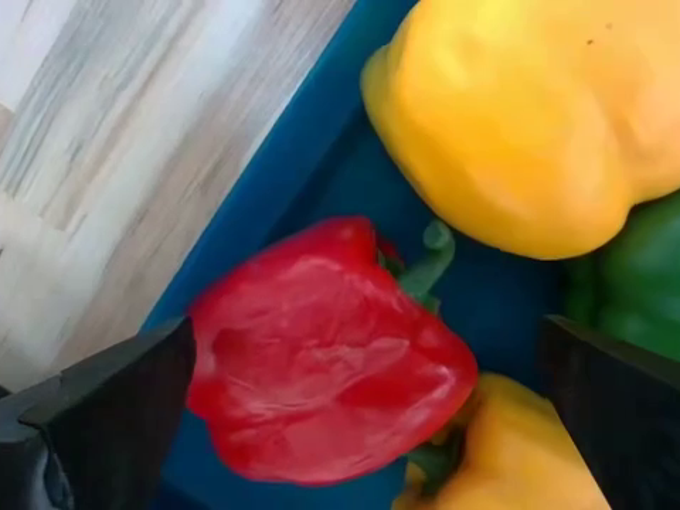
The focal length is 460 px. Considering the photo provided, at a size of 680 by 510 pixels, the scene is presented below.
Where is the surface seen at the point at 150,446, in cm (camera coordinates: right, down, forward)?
(-3.6, 3.6, 8.4)

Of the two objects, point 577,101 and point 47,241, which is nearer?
point 577,101

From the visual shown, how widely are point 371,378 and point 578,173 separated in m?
0.070

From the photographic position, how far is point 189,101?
0.172 meters

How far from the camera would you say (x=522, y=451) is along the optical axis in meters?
0.132

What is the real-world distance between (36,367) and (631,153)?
231mm

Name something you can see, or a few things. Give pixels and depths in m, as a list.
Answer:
- yellow pepper [546,121]: 0.103 m
- red bell pepper [319,371]: 0.118 m

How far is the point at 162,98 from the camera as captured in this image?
172 mm

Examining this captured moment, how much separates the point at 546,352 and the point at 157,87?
0.520 feet

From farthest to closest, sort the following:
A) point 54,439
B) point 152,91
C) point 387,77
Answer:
point 152,91
point 387,77
point 54,439

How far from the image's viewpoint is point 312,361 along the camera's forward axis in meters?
0.118

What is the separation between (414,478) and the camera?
15.1 centimetres

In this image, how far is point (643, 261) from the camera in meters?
0.120

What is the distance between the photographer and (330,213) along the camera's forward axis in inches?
7.06

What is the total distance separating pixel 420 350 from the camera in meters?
0.119

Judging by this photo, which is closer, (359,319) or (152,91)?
(359,319)

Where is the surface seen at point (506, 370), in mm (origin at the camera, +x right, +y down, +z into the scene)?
(69, 48, 191)

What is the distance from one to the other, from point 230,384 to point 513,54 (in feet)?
0.341
